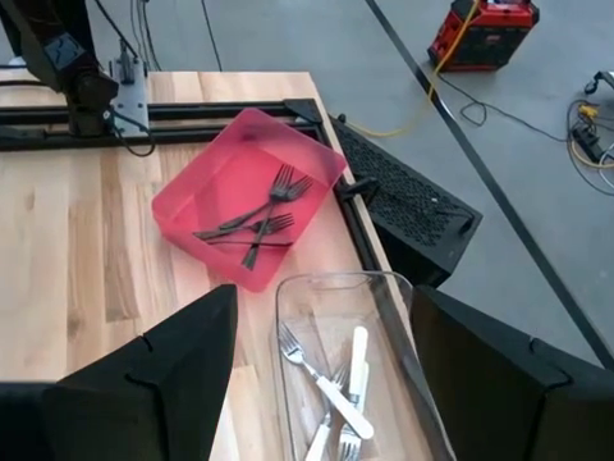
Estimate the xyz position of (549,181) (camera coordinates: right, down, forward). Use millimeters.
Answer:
(1266, -258, 2231)

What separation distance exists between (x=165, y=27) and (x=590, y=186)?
245.1cm

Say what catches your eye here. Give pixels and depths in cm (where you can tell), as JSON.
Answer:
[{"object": "clear bin", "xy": [339, 372]}, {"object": "red bin", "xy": [255, 192], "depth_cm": 65.3}]

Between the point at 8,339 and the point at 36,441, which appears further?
the point at 8,339

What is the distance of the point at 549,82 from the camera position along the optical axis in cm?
278.6

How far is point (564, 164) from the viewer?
2.338 m

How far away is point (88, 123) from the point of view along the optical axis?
59.7cm

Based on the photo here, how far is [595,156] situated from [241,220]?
252.8cm

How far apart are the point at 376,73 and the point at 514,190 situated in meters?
0.995

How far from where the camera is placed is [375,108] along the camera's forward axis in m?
2.238

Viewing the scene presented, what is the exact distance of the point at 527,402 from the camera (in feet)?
0.210

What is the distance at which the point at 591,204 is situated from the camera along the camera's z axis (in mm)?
2203

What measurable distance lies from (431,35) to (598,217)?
153.4 cm

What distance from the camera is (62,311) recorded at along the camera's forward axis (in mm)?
486

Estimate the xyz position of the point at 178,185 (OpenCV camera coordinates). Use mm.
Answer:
(-179, -63, 568)

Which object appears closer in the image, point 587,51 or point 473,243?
point 473,243

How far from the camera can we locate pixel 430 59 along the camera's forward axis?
2.629 m

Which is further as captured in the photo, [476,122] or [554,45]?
[554,45]
